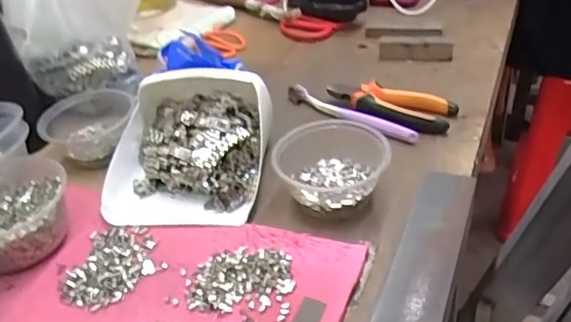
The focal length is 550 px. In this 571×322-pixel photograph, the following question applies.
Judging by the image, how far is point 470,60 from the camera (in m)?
0.721

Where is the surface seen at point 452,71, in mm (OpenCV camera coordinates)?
(215, -115, 705)

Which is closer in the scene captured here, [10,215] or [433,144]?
[10,215]

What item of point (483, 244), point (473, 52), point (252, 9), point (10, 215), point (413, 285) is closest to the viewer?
point (413, 285)

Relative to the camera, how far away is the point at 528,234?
35.86 inches

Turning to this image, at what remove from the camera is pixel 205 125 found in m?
0.548

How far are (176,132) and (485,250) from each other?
102.6cm

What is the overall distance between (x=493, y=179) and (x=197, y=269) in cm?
108.6

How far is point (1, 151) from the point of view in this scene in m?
0.591

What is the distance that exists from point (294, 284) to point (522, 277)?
70.3 cm

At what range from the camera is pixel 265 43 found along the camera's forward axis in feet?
2.768

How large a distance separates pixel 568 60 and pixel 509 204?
36.4cm

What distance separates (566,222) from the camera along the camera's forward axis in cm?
88.4

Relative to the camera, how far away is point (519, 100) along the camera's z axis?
64.43 inches

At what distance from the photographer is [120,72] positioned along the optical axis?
695mm

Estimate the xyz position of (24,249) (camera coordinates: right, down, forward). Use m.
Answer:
(-0.222, 0.075, 0.465)

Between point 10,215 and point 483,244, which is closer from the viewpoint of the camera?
point 10,215

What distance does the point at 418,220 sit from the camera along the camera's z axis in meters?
0.489

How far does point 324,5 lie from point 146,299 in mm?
579

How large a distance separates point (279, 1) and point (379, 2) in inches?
7.29

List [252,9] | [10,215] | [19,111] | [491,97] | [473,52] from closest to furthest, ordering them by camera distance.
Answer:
1. [10,215]
2. [19,111]
3. [491,97]
4. [473,52]
5. [252,9]

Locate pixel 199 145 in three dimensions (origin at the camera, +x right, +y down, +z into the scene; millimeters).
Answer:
(-85, -15, 539)
